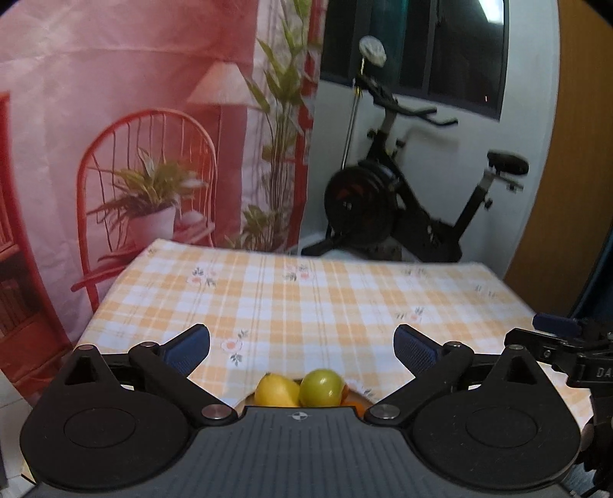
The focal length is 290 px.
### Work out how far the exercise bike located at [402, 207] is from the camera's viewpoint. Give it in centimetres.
I'd estimate 143.1 centimetres.

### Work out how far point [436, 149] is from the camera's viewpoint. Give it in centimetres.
I'd estimate 139.6 centimetres.

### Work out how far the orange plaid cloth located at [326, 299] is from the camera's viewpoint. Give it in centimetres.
I'd estimate 50.9 centimetres.

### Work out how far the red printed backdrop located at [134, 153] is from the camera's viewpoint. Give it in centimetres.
I'd estimate 52.3 centimetres.

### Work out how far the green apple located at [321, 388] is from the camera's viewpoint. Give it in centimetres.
I'd estimate 27.7 centimetres.

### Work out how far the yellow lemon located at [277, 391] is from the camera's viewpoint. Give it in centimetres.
I'd estimate 26.8 centimetres.

